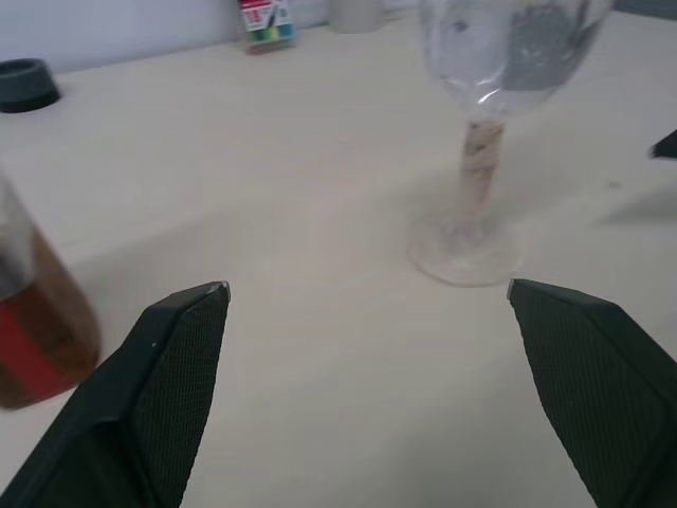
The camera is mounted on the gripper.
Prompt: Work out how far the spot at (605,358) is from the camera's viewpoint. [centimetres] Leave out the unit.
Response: 6.8

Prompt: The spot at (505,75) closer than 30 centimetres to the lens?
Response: Yes

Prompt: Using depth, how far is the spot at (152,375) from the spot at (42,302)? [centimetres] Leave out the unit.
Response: 13.4

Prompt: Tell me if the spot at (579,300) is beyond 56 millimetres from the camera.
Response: Yes

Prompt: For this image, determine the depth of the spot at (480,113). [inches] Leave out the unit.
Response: 7.2

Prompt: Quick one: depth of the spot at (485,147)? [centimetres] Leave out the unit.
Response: 19.7

